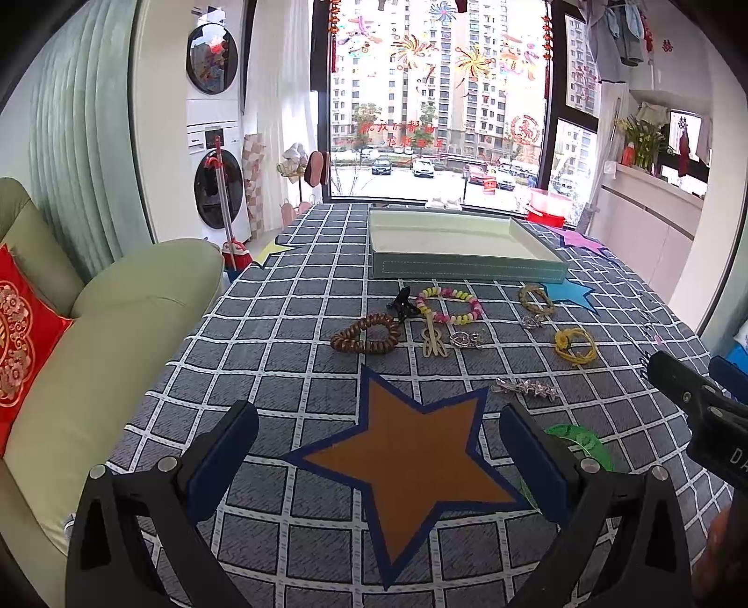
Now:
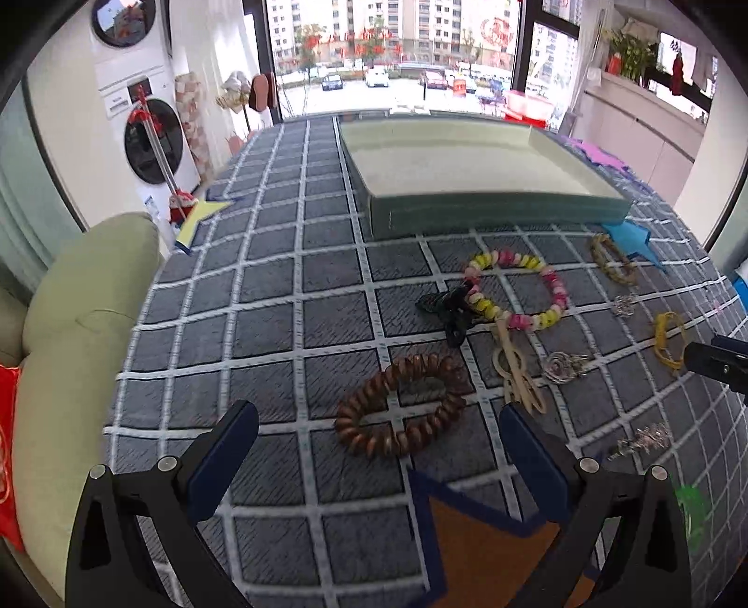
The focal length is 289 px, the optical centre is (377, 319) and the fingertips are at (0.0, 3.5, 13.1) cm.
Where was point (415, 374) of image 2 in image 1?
[374, 322]
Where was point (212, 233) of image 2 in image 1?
[279, 262]
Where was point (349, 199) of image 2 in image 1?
[365, 257]
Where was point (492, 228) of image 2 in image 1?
[448, 279]
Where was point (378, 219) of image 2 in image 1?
[376, 265]
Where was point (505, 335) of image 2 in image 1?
[430, 321]
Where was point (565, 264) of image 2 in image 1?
[492, 299]
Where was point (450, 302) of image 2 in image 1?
[399, 300]
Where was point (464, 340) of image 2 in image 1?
[407, 322]
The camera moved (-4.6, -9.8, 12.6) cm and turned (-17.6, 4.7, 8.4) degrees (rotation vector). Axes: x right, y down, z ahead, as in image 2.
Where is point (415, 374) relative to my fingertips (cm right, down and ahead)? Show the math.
In image 1: (374, 322)
Lens distortion: small
Corrected for the turn = (374, 322) rotated by (17.6, -4.7, -8.4) degrees = (343, 233)
Disparity in y = 233 - 374 = -141 px
Pixels from centre = 233 - 319 = -86 px
Depth = (focal length * move down - pixels from centre * move ahead) / disparity = (289 * (-9.8) - (-86) * 12.6) / (-141) = (-2832.2 - (-1083.6)) / (-141) = -1748.6 / (-141) = 12.4 cm
Right of the camera = (x - centre x) * depth / focal length = (415 - 377) * 12.4 / 289 = 1.6 cm
Down from the camera = (y - centre y) * depth / focal length = (374 - 319) * 12.4 / 289 = 2.4 cm
From the fingertips = (right, down, depth) - fingertips = (1.6, 2.4, 12.4) - (0.0, 3.5, 13.1) = (1.6, -1.1, -0.7) cm
Would the fingertips close on that exact spot? maybe
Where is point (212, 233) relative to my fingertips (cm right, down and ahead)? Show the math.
In image 1: (279, 262)
Lens distortion: too large to triangulate
Depth by eye ~ 21.8 cm
Right of the camera ~ -14.6 cm
Down from the camera ~ -7.6 cm
From the fingertips = (right, down, depth) - fingertips = (-14.6, -7.6, 21.8) - (0.0, 3.5, 13.1) = (-14.6, -11.1, 8.7) cm
Would the fingertips close on that exact spot? no
